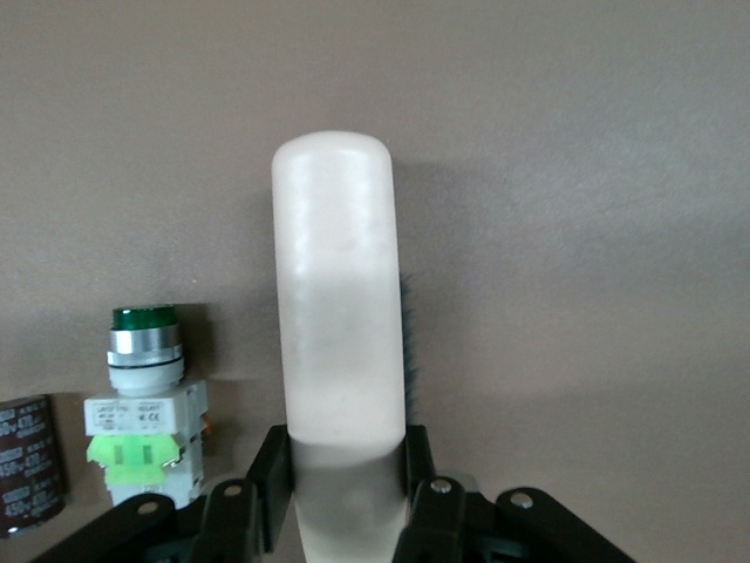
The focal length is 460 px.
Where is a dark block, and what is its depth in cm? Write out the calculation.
Pixel: (26, 463)
Edge pixels: (34, 397), (34, 524)
Span in pixels = 524 − 397 = 127 px
Actual span ≈ 5.2 cm
Distance from the camera = focal length × actual span / span in pixels = 460 × 5.2 / 127 = 18.8 cm
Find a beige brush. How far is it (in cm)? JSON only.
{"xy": [340, 292], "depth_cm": 13.7}
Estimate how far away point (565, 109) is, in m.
0.180
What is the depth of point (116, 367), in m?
0.168
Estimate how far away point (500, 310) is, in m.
0.185
